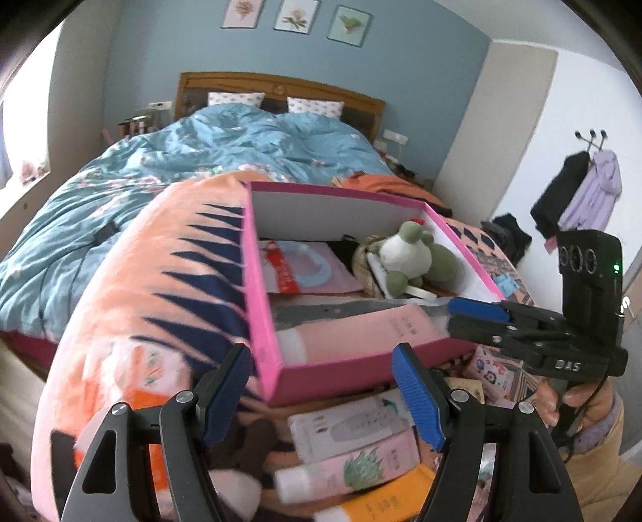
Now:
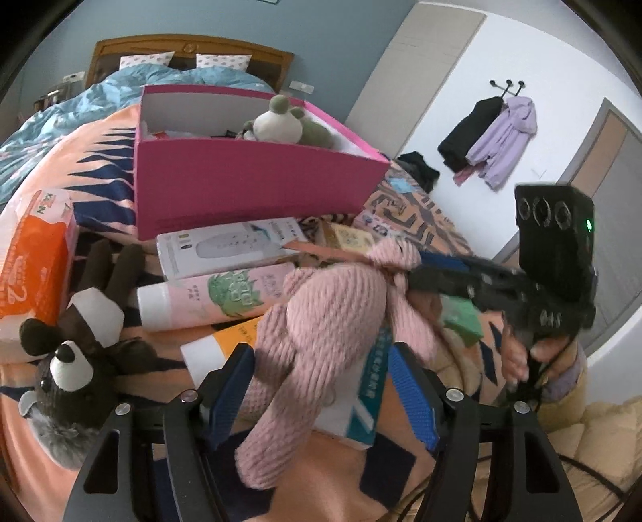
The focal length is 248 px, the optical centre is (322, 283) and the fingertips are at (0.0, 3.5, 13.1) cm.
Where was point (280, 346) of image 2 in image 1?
out of view
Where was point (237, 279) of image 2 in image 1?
[367, 462]
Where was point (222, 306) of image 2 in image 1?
[353, 486]
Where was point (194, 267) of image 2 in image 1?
[330, 450]
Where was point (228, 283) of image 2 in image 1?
[360, 467]
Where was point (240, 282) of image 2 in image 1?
[370, 464]
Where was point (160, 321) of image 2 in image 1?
[299, 499]
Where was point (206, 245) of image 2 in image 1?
[341, 427]
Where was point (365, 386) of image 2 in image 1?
out of view
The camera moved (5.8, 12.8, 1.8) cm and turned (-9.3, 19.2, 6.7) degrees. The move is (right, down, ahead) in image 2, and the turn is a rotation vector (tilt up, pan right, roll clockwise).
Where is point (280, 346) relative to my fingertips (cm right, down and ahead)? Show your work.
Same point in image 1: out of view, so can't triangulate
Depth by eye ≈ 11.7 cm
Right of the camera = (x - centre x) * depth / focal length = (280 - 322) * 11.7 / 248 = -2.0 cm
Down from the camera = (y - centre y) * depth / focal length = (346 - 283) * 11.7 / 248 = 3.0 cm
From the fingertips = (right, down, depth) - fingertips = (-2.0, 3.0, 11.7) - (0.0, 3.5, 13.1) = (-2.0, -0.5, -1.4) cm
Would the fingertips close on that exact spot? maybe
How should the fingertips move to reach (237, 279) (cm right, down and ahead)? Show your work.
Same point in image 1: (367, 462)
Lens distortion: too large to triangulate
Depth by eye ≈ 18.7 cm
Right of the camera ≈ -6.7 cm
Down from the camera ≈ -0.3 cm
From the fingertips = (right, down, depth) - fingertips = (-6.7, -0.3, 18.7) - (0.0, 3.5, 13.1) = (-6.7, -3.8, 5.6) cm
Would the fingertips close on that exact spot? no
